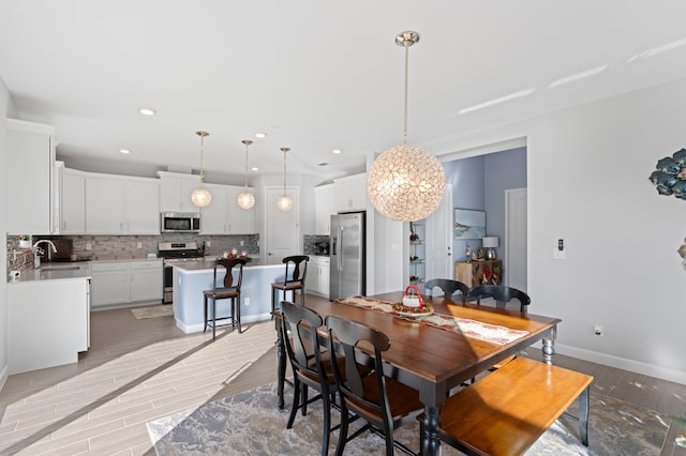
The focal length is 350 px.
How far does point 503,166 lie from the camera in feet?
23.6

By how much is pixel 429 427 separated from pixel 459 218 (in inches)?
223

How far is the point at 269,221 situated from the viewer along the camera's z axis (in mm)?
7539

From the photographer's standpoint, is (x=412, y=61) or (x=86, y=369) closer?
(x=412, y=61)

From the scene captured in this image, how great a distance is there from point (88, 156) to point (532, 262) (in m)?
7.30

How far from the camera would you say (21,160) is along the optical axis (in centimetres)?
354

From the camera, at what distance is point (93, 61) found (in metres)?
2.80

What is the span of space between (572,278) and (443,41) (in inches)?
111

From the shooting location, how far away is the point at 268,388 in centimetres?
304

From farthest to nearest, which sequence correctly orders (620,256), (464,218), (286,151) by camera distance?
(464,218) → (286,151) → (620,256)

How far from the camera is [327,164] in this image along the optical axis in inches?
268

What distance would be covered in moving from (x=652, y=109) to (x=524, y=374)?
285 centimetres

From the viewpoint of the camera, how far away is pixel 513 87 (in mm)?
3256

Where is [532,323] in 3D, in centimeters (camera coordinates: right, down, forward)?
(126, 64, 230)

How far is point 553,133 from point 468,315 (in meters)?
2.56

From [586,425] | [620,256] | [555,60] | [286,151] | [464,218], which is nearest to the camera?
[586,425]

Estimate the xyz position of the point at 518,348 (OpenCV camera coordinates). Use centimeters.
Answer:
(102, 70, 201)

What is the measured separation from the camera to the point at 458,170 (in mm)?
6793

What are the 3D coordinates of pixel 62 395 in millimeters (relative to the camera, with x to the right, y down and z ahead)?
(-2351, 1407, 2906)

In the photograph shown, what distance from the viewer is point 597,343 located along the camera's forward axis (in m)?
3.54

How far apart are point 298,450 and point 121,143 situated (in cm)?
525
